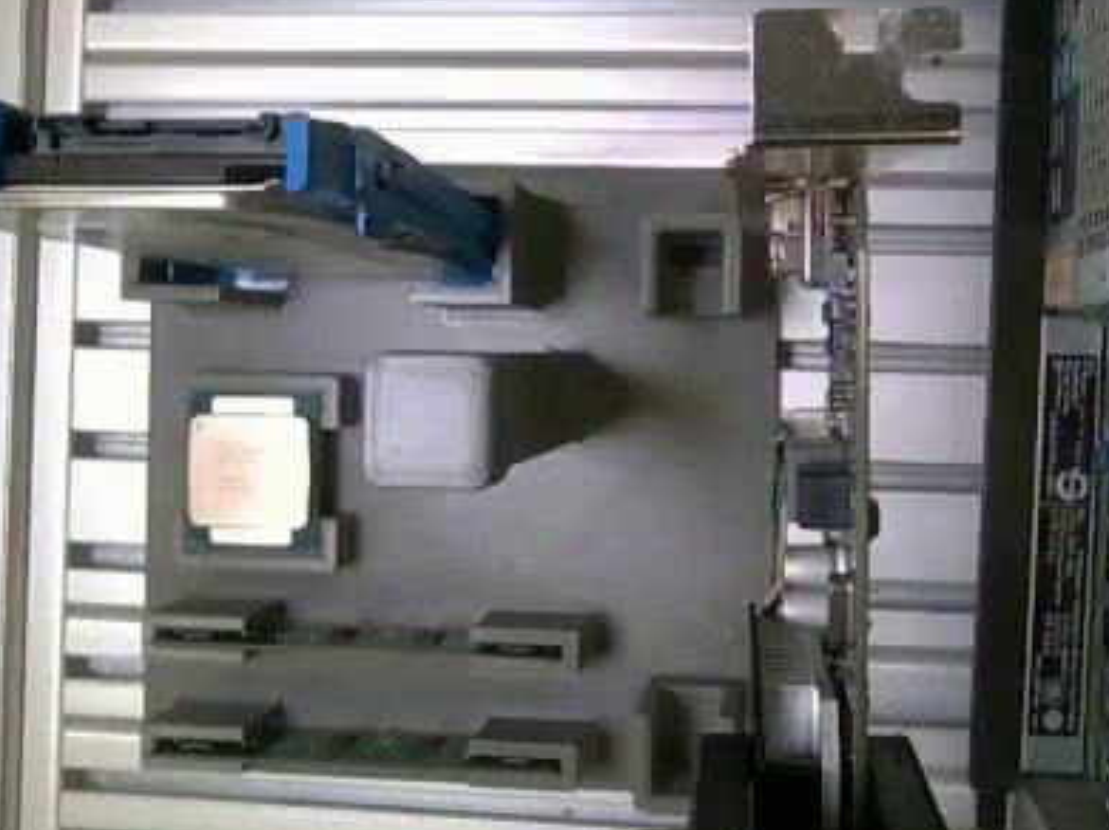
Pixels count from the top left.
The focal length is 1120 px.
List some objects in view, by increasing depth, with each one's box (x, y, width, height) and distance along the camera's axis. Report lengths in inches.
white square block: [364, 352, 131, 137], 9.2 in
CPU processor: [182, 375, 159, 193], 14.4 in

